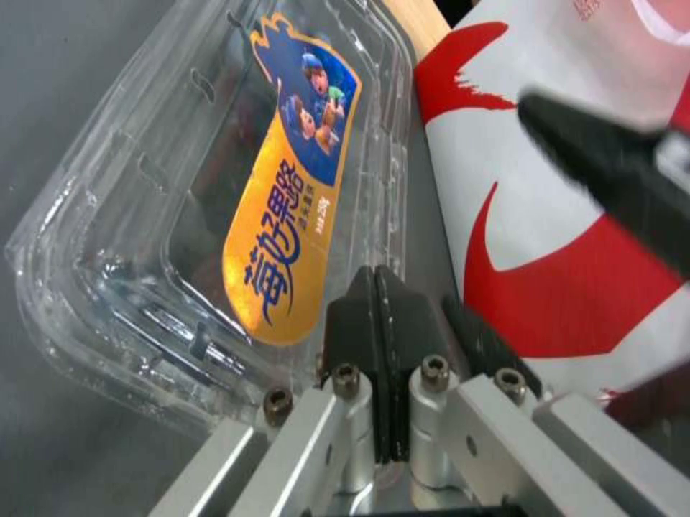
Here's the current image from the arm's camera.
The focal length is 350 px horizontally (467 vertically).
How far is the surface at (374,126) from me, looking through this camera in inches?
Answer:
Estimated at 10.0 in.
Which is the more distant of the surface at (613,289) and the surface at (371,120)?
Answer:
I think the surface at (371,120).
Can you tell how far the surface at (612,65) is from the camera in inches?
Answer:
Estimated at 8.1 in.
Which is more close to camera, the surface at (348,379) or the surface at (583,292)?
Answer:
The surface at (348,379) sits closer.
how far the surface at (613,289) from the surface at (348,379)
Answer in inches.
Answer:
It comes to 7.0 in.
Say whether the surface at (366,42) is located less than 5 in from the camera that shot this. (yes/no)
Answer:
No.
